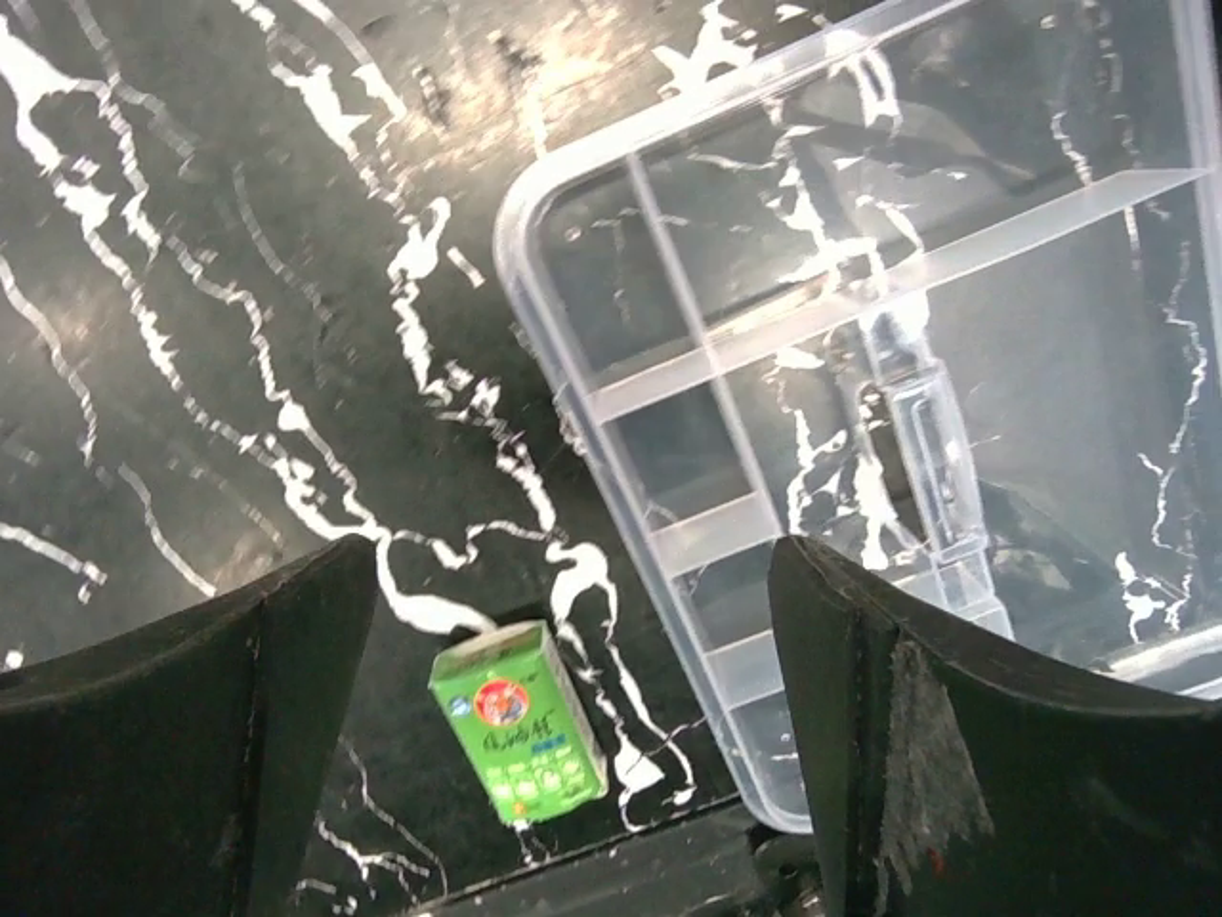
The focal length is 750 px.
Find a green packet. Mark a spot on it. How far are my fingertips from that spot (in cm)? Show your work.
Where the fingertips would meet: pixel (571, 550), depth ≈ 14.9 cm
Green packet: pixel (503, 686), depth ≈ 21.2 cm
Forward = object depth - fingertip depth = 21.2 - 14.9 = 6.3 cm
Right of the fingertips ≈ -2.3 cm
Down from the fingertips ≈ 4.6 cm
Distance = √(forward² + right² + down²) = √(6.3² + (-2.3)² + 4.6²) = 8.1 cm
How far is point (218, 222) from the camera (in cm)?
18.6
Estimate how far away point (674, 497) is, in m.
0.214
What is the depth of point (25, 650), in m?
0.226
